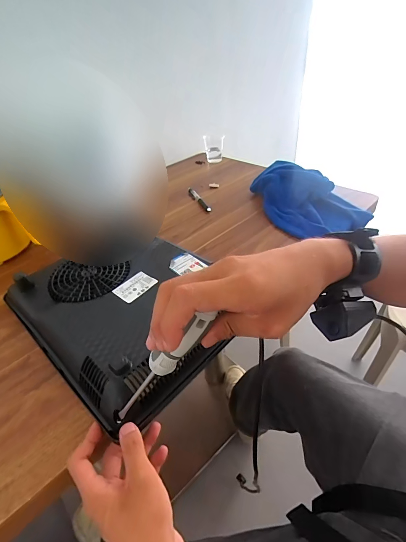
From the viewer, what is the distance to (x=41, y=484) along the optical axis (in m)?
0.288

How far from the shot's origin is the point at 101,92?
86.9 centimetres

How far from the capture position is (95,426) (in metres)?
0.309

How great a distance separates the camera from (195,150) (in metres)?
1.032

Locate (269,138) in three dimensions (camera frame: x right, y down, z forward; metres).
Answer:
(0.231, -0.459, 1.007)

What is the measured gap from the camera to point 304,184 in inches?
25.45

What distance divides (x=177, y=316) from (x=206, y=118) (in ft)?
2.760

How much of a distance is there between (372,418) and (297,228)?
354mm

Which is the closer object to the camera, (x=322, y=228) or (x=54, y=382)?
(x=54, y=382)

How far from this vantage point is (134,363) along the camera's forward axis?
325 millimetres

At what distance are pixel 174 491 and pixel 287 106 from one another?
3.894ft

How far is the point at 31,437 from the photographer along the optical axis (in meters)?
0.323

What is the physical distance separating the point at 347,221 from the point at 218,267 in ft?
1.611

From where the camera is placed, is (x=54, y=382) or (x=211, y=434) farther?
(x=211, y=434)

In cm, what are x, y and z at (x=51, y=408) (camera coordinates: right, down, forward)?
(-18.0, 16.3, 34.5)

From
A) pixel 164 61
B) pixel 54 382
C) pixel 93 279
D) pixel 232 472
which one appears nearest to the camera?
pixel 54 382

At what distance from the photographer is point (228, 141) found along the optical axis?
3.212 ft

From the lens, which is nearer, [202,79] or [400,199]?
[202,79]

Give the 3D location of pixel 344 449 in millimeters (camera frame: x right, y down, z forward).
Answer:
(234, 296, 482)

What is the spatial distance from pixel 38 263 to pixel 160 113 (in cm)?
58.4

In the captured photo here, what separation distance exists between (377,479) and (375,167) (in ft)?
3.116

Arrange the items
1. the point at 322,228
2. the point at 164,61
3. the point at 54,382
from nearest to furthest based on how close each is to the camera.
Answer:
the point at 54,382 → the point at 322,228 → the point at 164,61

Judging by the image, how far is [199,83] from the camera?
735 mm
